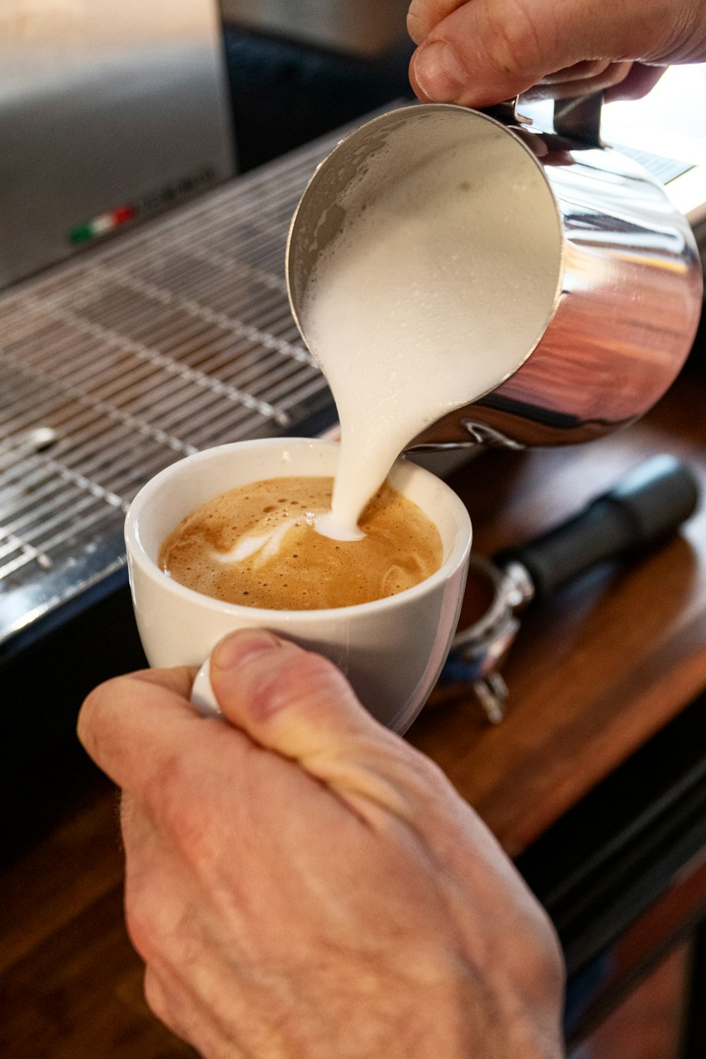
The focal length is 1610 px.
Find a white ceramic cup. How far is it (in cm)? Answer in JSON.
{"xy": [344, 635], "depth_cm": 42.3}
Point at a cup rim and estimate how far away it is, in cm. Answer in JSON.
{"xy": [271, 612], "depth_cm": 42.1}
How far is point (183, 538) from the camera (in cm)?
48.0
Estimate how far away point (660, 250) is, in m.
0.489
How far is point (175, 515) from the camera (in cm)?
48.0
